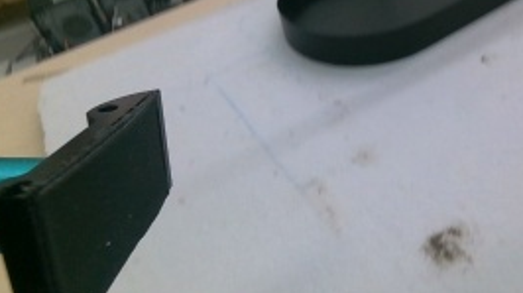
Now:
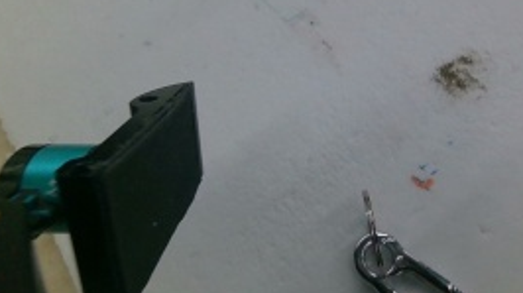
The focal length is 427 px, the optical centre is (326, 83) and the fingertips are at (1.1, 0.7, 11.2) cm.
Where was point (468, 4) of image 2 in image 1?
[460, 178]
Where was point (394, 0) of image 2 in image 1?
[393, 172]
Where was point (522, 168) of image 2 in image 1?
out of view
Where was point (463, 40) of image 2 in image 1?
[453, 212]
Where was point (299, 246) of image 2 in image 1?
out of view
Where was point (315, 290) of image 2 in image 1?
out of view
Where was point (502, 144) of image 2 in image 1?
out of view
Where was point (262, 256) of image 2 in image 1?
out of view
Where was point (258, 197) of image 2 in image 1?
out of view
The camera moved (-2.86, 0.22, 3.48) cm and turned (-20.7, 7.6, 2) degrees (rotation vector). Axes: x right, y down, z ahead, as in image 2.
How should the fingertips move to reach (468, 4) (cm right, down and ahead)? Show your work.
Same point in image 1: (460, 178)
Lens distortion: small
Without the rotation = (460, 178) rotated by (20.7, -7.6, -2) degrees = (399, 18)
Parallax in x = 399 - 468 = -69 px
Pixels from centre = 399 - 326 = 73 px
Depth = (focal length * move right - pixels from centre * move ahead) / parallax = (427 * (-2.86) - 73 * 3.48) / (-69) = (-1221.22 - 254.04) / (-69) = -1475.26 / (-69) = 21.4 cm
Right of the camera = (x - centre x) * depth / focal length = (468 - 326) * 21.4 / 427 = 7.1 cm
Down from the camera = (y - centre y) * depth / focal length = (4 - 83) * 21.4 / 427 = -4.0 cm
Offset = (right, down, depth) - fingertips = (7.1, -4.0, 21.4) - (1.1, 0.7, 11.2) = (6.0, -4.7, 10.2) cm
Between the fingers? no
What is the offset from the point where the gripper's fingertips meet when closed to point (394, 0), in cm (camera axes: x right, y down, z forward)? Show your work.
Same point in image 1: (393, 172)
Lens distortion: small
Without the rotation = (393, 172) rotated by (20.7, -7.6, -2) degrees = (335, 14)
Parallax in x = 335 - 394 = -59 px
Pixels from centre = 335 - 326 = 9 px
Depth = (focal length * move right - pixels from centre * move ahead) / parallax = (427 * (-2.86) - 9 * 3.48) / (-59) = (-1221.22 - 31.32) / (-59) = -1252.54 / (-59) = 21.2 cm
Right of the camera = (x - centre x) * depth / focal length = (394 - 326) * 21.2 / 427 = 3.4 cm
Down from the camera = (y - centre y) * depth / focal length = (0 - 83) * 21.2 / 427 = -4.1 cm
Offset = (right, down, depth) - fingertips = (3.4, -4.1, 21.2) - (1.1, 0.7, 11.2) = (2.3, -4.8, 10.0) cm
Between the fingers? no
